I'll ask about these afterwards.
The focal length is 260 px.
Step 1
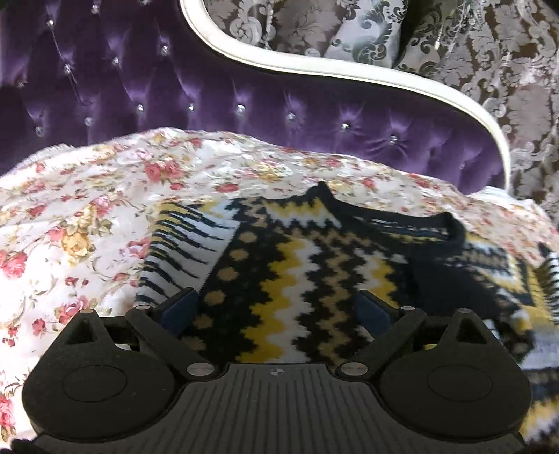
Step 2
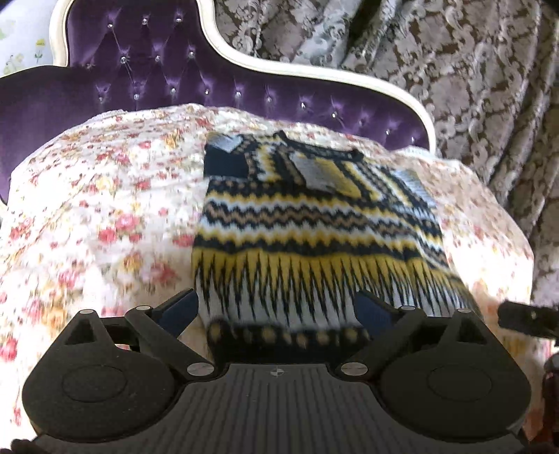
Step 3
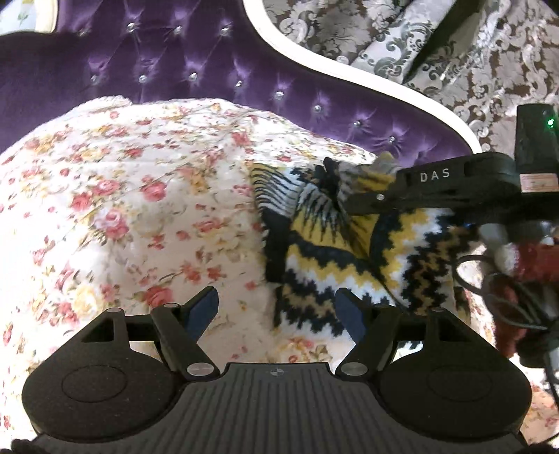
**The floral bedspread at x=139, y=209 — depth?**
201 mm

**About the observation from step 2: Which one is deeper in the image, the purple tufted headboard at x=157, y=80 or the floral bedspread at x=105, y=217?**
The purple tufted headboard

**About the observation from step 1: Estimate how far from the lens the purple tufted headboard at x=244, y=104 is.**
425 mm

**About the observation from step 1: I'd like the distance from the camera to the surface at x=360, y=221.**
247 mm

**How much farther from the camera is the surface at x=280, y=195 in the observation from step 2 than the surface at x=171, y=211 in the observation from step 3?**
114 mm

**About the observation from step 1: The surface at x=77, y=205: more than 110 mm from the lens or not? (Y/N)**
Y

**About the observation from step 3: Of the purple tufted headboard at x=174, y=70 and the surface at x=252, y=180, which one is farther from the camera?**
The purple tufted headboard at x=174, y=70

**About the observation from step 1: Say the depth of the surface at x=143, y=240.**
184 mm

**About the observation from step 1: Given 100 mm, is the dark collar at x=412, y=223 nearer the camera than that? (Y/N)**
N

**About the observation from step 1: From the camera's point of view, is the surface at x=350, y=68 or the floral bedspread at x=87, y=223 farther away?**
The surface at x=350, y=68

